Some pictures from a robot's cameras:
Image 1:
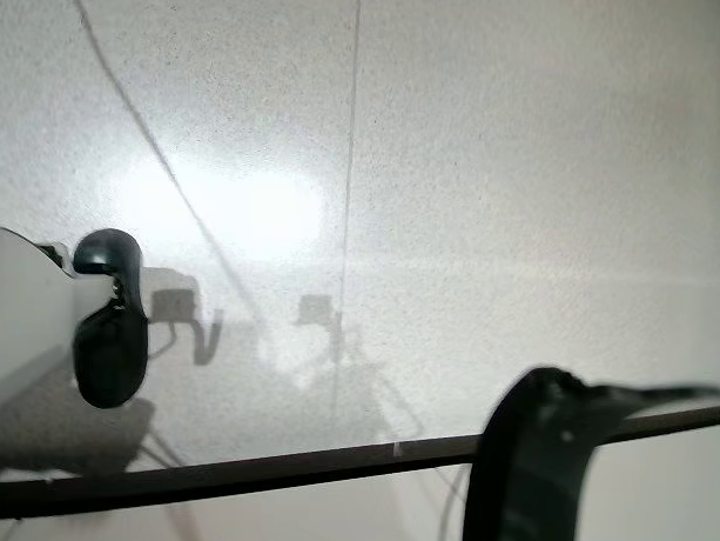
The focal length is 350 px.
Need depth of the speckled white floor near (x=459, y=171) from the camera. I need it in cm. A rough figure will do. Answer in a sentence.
The speckled white floor near (x=459, y=171) appears at a camera distance of 21 centimetres.

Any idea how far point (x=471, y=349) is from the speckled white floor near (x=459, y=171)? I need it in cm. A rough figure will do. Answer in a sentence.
The vector from point (x=471, y=349) to the speckled white floor near (x=459, y=171) has a length of 11 centimetres.

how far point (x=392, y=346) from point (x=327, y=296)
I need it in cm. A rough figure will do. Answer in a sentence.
The segment joining point (x=392, y=346) and point (x=327, y=296) has a length of 5 centimetres.

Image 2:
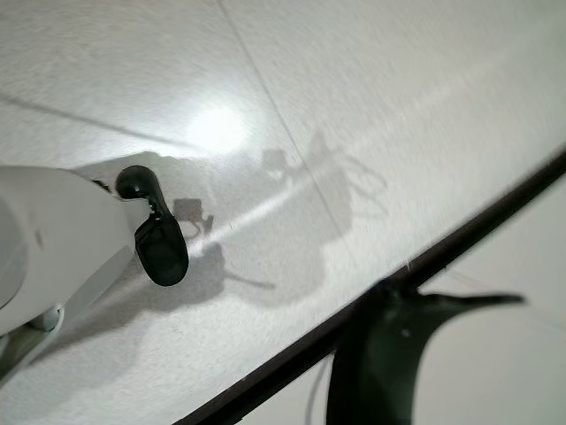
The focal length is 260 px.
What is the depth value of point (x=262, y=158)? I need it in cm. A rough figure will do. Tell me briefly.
The camera is separated from point (x=262, y=158) by 21 centimetres.

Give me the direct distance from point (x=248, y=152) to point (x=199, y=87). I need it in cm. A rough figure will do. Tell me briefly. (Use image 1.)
The distance from point (x=248, y=152) to point (x=199, y=87) is 4 centimetres.

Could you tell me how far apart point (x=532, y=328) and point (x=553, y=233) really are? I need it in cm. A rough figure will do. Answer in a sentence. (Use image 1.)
The segment joining point (x=532, y=328) and point (x=553, y=233) has a length of 6 centimetres.

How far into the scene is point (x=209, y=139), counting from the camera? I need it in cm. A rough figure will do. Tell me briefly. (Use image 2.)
Point (x=209, y=139) lies at roughly 20 centimetres from the camera.

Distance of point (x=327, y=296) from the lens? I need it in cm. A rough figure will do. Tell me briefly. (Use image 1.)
The camera sees point (x=327, y=296) at a depth of 19 centimetres.

